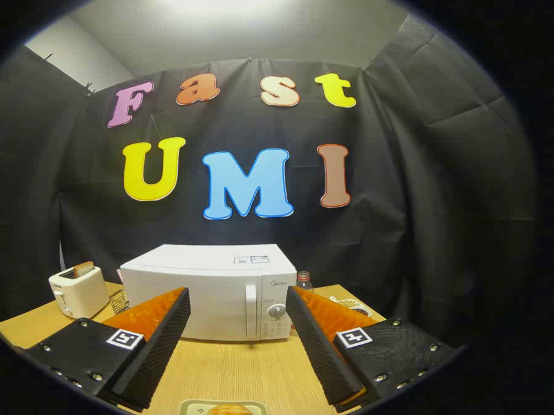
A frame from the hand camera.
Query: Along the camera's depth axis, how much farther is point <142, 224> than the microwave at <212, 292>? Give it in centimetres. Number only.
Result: 35.6
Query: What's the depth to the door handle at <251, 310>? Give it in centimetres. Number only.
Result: 36.7
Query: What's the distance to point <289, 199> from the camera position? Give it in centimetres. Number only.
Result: 78.8
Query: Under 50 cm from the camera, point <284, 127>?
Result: No.
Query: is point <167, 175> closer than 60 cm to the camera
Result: No.
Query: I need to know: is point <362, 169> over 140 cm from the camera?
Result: No.
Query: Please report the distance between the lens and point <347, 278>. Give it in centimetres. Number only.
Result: 79.7
